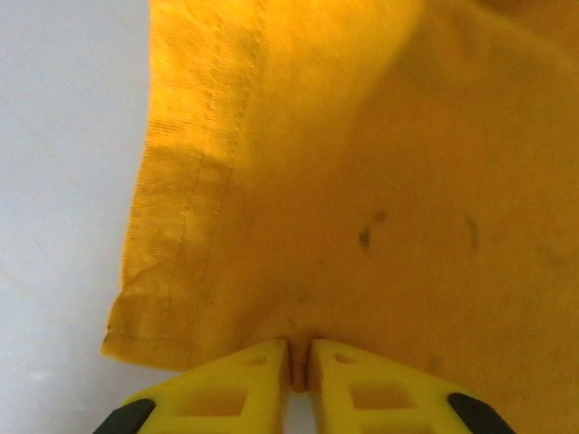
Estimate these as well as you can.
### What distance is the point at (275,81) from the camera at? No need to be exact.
9 centimeters

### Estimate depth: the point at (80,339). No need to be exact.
10 centimeters

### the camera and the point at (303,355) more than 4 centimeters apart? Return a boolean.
true

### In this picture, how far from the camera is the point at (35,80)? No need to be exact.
9 centimeters

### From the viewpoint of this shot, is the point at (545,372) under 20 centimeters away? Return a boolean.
true

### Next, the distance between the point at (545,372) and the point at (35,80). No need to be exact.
15 centimeters

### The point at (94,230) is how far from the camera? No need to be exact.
10 centimeters

